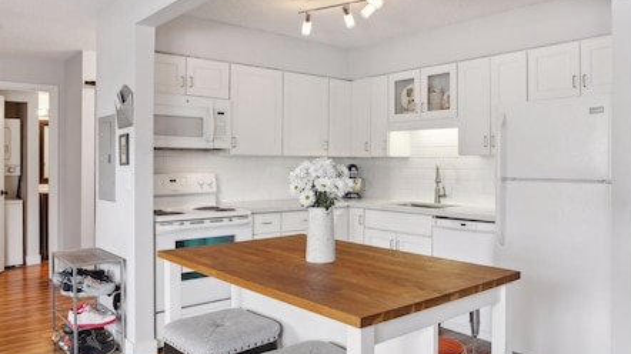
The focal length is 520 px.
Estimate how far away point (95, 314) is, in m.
3.389
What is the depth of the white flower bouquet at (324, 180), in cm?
194.9
